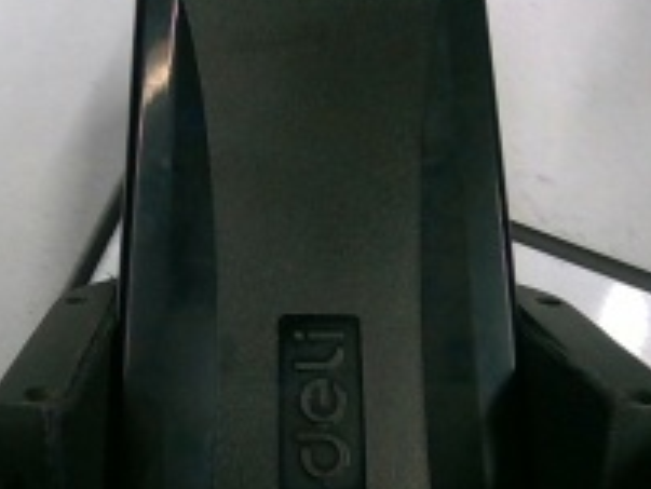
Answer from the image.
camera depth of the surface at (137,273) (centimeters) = 8.1
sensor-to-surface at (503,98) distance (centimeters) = 14.2
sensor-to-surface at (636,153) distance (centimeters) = 14.0
